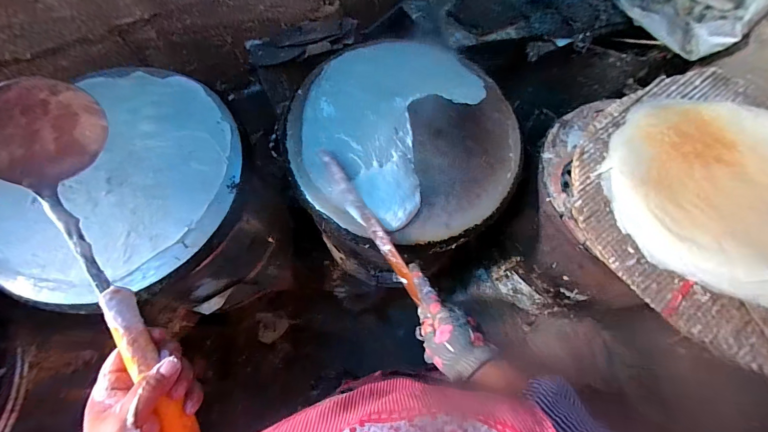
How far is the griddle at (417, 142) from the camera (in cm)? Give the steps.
Edges: (285, 142), (520, 142)
Actual span ≈ 37.5 cm
Span in pixels = 520 − 285 = 235 px
Focal length ≈ 340 px
Distance from the camera = focal length × actual span ÷ span in pixels = 340 × 37.5 ÷ 235 = 54.3 cm
